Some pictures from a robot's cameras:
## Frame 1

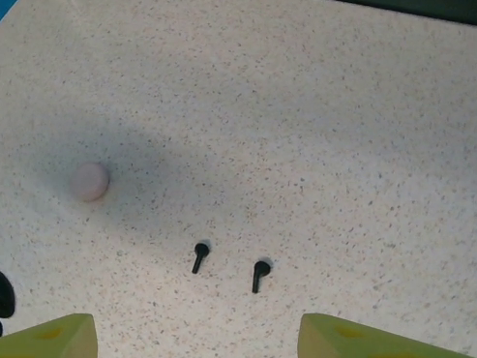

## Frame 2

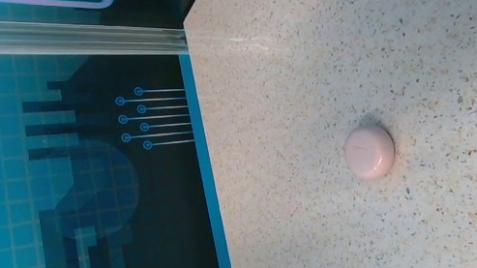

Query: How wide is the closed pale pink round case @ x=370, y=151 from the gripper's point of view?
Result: About 4 cm.
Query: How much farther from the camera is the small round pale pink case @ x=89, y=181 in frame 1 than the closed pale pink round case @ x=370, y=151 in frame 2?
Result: 13 cm.
